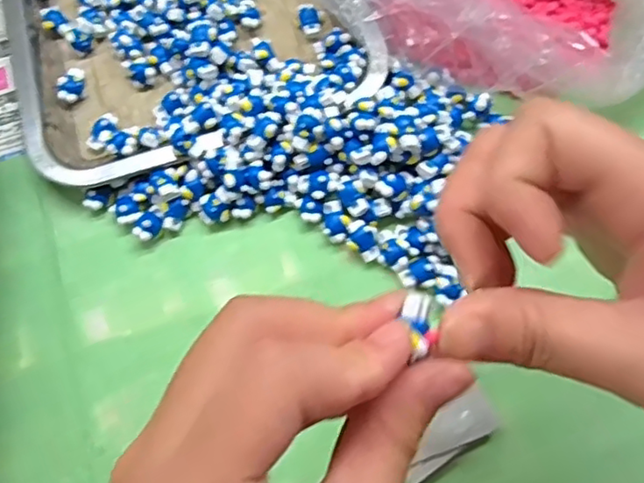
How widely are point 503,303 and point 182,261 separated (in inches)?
7.92

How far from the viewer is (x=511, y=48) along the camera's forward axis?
0.325m

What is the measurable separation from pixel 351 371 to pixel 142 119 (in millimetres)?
253

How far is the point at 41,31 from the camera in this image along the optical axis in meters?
0.357

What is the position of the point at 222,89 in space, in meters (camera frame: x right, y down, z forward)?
(-0.056, -0.085, 0.329)

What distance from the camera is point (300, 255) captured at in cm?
32.7

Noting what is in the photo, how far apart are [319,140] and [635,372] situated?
19.4 cm

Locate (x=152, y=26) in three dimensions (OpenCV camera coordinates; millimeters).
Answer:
(-102, -129, 348)

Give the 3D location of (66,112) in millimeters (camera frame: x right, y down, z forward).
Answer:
(-152, -77, 345)

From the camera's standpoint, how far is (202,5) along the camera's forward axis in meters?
0.349

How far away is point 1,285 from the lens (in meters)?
0.319

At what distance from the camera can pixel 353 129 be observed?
0.313m

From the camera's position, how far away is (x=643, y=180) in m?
0.152

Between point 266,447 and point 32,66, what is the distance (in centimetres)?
29.9

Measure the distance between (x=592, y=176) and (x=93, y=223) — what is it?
0.262 metres

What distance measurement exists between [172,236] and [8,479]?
139mm

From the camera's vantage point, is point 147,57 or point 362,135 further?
point 147,57

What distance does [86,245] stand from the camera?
1.071 ft

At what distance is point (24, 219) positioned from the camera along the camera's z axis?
332 mm

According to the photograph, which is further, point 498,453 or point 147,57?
point 147,57
